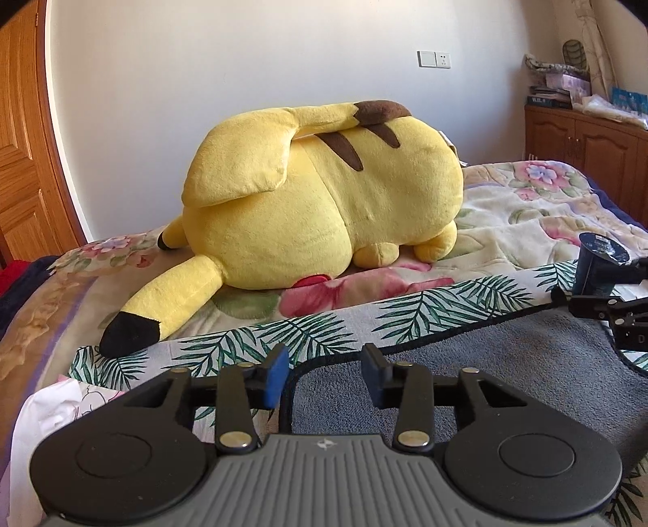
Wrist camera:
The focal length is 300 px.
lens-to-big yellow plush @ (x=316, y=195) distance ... 33.5 centimetres
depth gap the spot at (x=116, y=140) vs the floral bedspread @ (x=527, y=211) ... 57.1 centimetres
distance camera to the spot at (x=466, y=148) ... 131.0 centimetres
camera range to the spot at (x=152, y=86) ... 96.3 centimetres
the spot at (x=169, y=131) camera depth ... 109.5 centimetres
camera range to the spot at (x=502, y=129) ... 126.2 centimetres
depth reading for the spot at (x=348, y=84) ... 111.0 centimetres
